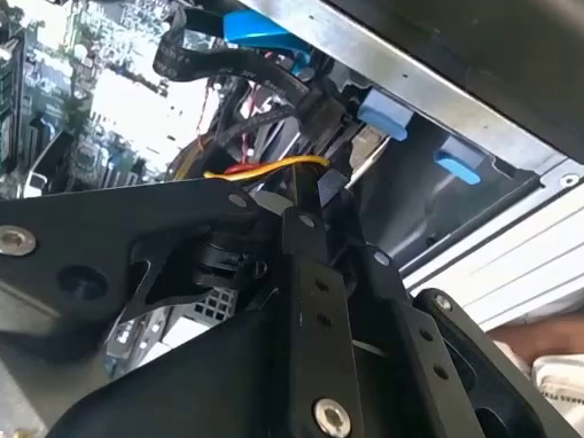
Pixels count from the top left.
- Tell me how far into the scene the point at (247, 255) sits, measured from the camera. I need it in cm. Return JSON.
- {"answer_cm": 11.2}
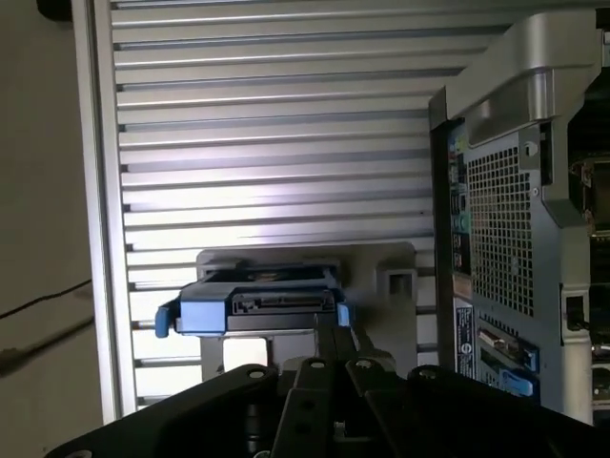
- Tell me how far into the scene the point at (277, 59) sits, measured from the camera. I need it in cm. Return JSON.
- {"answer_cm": 36.9}
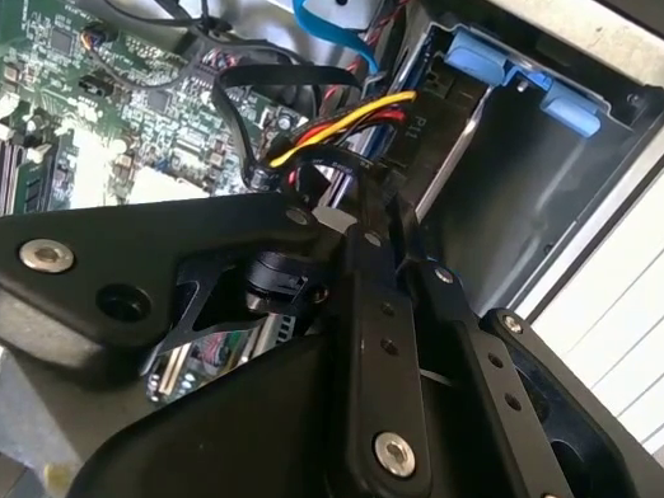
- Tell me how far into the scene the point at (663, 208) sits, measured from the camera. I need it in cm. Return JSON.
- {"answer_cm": 32.1}
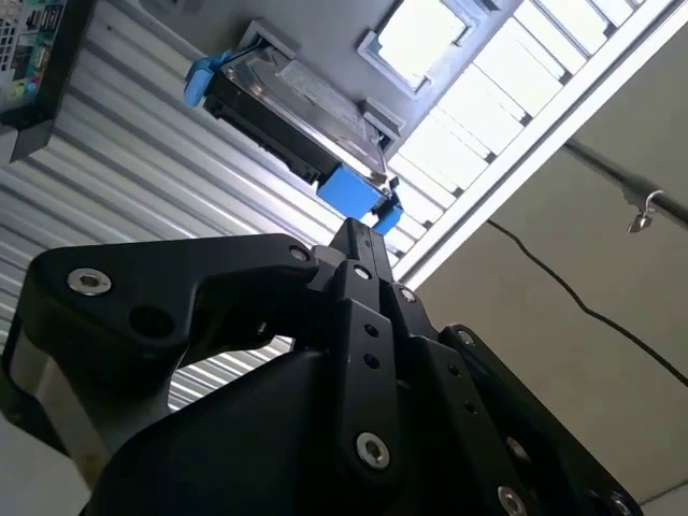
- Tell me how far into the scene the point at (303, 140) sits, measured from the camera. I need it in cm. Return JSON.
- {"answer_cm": 19.9}
